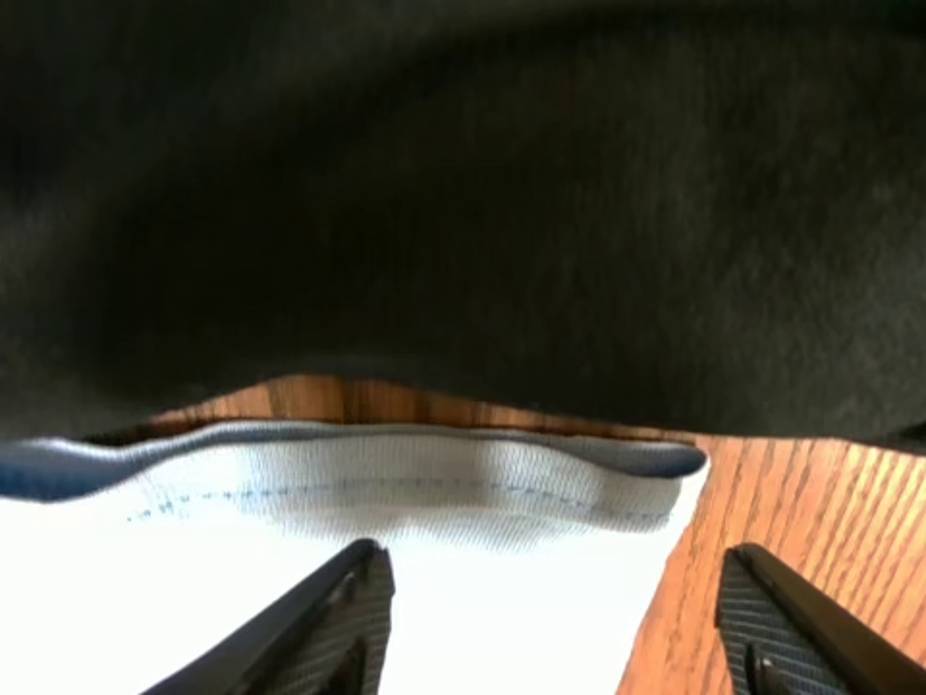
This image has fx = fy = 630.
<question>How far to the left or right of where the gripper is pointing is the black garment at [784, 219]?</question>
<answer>2.4 centimetres right</answer>
